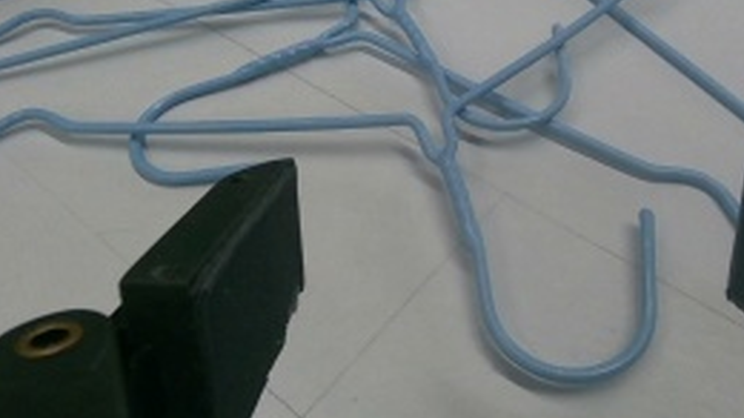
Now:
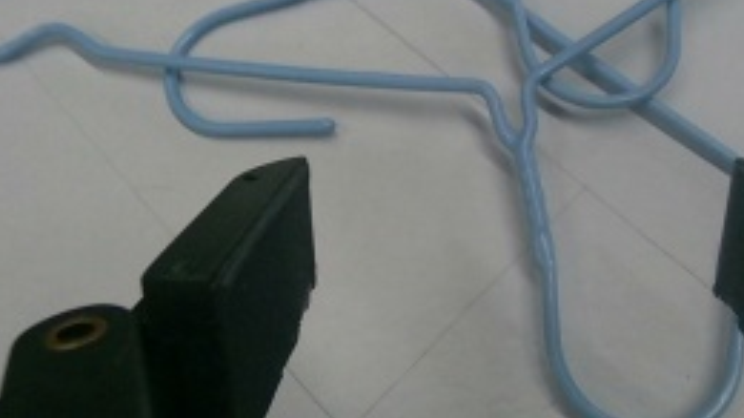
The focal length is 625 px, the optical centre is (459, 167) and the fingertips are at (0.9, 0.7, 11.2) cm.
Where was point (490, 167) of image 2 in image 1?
[421, 186]
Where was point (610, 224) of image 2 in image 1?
[530, 218]
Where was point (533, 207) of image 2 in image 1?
[459, 202]
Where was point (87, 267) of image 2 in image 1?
[49, 302]
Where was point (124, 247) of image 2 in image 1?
[86, 282]
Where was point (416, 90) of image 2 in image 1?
[354, 128]
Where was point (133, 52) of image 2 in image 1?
[102, 124]
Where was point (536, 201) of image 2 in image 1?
[461, 198]
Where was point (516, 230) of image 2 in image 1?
[448, 231]
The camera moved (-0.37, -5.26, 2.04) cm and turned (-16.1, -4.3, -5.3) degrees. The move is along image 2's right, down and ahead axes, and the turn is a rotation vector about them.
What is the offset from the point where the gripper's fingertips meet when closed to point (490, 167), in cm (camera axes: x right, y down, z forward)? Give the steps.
Match in image 1: (421, 186)
Lens distortion: small
Without the rotation = (421, 186) rotated by (16.1, 4.3, 5.3) degrees = (474, 6)
Shift in y = 6 - 167 = -161 px
Pixels from centre = 6 - 167 = -161 px
Depth = (focal length · move down - pixels from centre · move ahead) / shift = (625 · (-5.26) - (-161) · 2.04) / (-161) = (-3287.5 - (-328.44)) / (-161) = -2959.06 / (-161) = 18.4 cm
Right of the camera = (x - centre x) · depth / focal length = (490 - 459) · 18.4 / 625 = 0.9 cm
Down from the camera = (y - centre y) · depth / focal length = (167 - 167) · 18.4 / 625 = 0.0 cm
From the fingertips = (right, down, depth) - fingertips = (0.9, 0.0, 18.4) - (0.9, 0.7, 11.2) = (0.0, -0.7, 7.2) cm
Is that point where the fingertips would close? no
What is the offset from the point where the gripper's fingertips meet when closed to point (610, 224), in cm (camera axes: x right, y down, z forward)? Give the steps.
Match in image 1: (530, 218)
Lens distortion: small
Without the rotation = (530, 218) rotated by (16.1, 4.3, 5.3) degrees = (583, 49)
Shift in y = 49 - 224 = -175 px
Pixels from centre = 49 - 167 = -118 px
Depth = (focal length · move down - pixels from centre · move ahead) / shift = (625 · (-5.26) - (-118) · 2.04) / (-175) = (-3287.5 - (-240.72)) / (-175) = -3046.78 / (-175) = 17.4 cm
Right of the camera = (x - centre x) · depth / focal length = (610 - 459) · 17.4 / 625 = 4.2 cm
Down from the camera = (y - centre y) · depth / focal length = (224 - 167) · 17.4 / 625 = 1.6 cm
From the fingertips = (right, down, depth) - fingertips = (4.2, 1.6, 17.4) - (0.9, 0.7, 11.2) = (3.3, 0.9, 6.2) cm
Is that point where the fingertips would close? no
